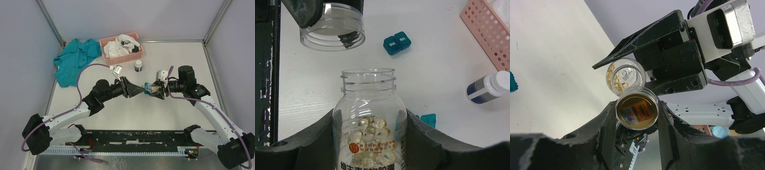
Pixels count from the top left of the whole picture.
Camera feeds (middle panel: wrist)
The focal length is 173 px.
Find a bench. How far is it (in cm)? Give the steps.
Location: (439, 68)
Opposite edges: (279, 62), (494, 66)
Apparent size = sqrt((494 - 279)^2 + (66 - 62)^2) = 215 px
Physical size: about 51.3 cm
Depth = focal length * physical size / apparent size = 173 * 51.3 / 215 = 41.3 cm
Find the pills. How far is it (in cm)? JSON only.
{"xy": [370, 133], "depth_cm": 9.7}
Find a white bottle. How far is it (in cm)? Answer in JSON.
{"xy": [490, 87], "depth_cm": 33.2}
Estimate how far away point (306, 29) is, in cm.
9.1
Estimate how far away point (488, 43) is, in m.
0.43
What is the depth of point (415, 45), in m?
0.43
